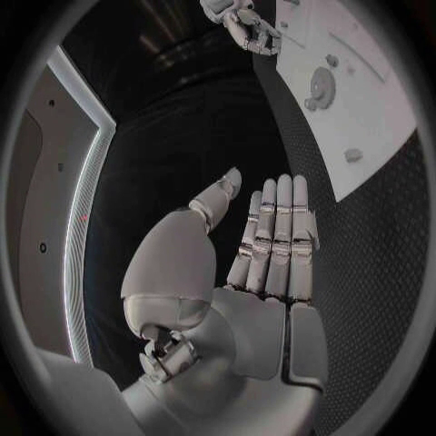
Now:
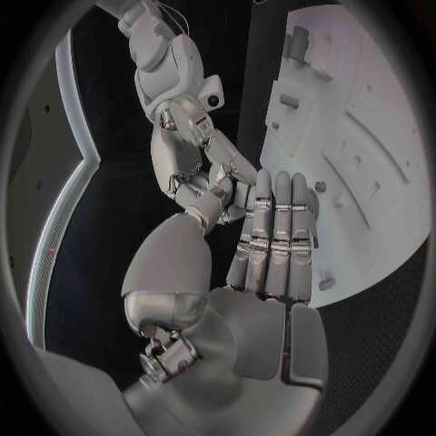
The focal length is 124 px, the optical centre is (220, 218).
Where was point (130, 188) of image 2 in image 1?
[151, 135]
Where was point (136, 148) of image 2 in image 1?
[151, 99]
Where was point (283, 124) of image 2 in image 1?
[291, 22]
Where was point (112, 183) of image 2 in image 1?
[132, 137]
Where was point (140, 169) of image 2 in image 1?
[158, 115]
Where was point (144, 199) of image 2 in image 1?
[166, 140]
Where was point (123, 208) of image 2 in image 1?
[147, 154]
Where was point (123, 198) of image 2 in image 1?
[146, 146]
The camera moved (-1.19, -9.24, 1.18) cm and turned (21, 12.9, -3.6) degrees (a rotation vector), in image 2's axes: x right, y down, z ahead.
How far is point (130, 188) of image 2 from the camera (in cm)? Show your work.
In image 1: (151, 135)
Lens distortion: too large to triangulate
Estimated depth ~ 96.9 cm
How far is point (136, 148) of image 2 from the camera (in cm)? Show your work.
In image 1: (151, 99)
Lens distortion: too large to triangulate
Estimated depth ~ 124.9 cm
